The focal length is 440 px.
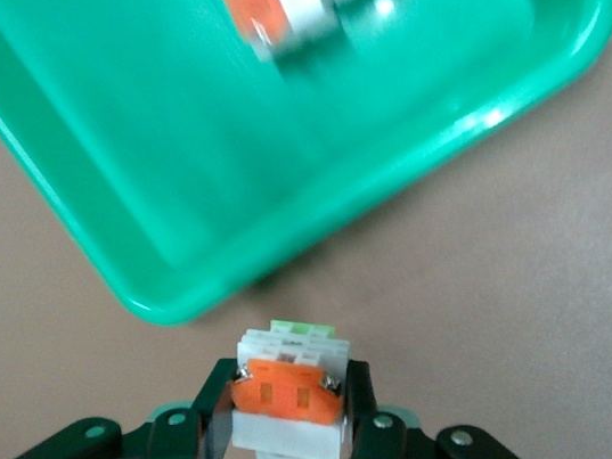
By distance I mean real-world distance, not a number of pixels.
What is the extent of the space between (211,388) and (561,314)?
15.7 centimetres

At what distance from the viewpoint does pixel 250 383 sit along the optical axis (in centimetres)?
13.6

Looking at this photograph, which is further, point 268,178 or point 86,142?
point 86,142

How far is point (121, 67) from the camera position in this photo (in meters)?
0.224

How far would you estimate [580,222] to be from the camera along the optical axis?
0.598ft

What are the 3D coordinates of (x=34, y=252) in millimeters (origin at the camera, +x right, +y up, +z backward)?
(-168, -14, -276)

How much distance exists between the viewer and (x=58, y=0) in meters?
0.224

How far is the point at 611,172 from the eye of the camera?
174 millimetres

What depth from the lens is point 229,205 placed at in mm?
227

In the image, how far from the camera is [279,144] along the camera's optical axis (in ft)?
0.689

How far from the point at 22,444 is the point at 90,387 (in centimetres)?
9.7

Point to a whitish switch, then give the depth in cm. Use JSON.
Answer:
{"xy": [291, 395], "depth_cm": 13.3}

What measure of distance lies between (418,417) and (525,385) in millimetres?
57

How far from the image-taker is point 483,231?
0.639 feet

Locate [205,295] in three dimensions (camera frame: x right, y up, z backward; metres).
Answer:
(-0.047, -0.031, -0.210)

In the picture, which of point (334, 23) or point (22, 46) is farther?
point (22, 46)

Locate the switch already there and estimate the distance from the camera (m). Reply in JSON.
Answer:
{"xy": [299, 5], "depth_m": 0.163}

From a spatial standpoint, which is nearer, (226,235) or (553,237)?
(553,237)

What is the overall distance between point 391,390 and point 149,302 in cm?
13.4
